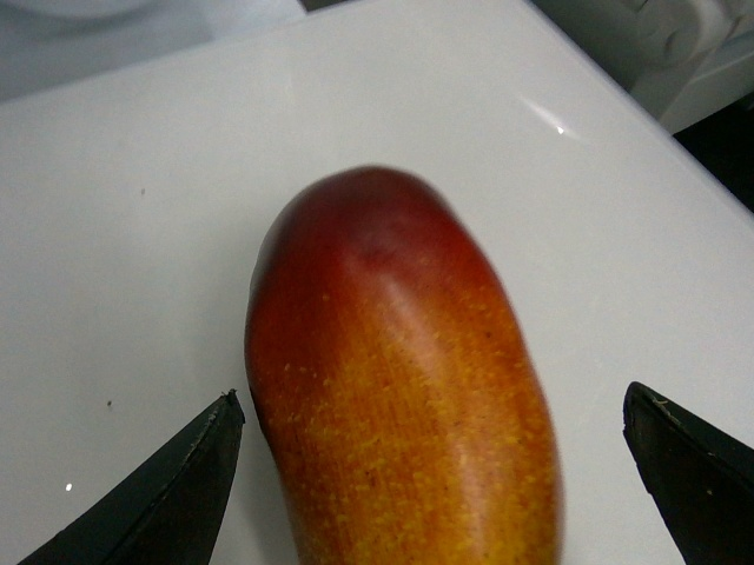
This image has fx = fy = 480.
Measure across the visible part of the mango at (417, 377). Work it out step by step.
Real span ≈ 5.3 cm
Endpoints: (261, 423), (524, 346)
Apparent span = √((524 - 261)² + (423 - 346)²) = 274 px
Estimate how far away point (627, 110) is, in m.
0.21
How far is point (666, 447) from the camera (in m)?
0.09
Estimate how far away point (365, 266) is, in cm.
8.9
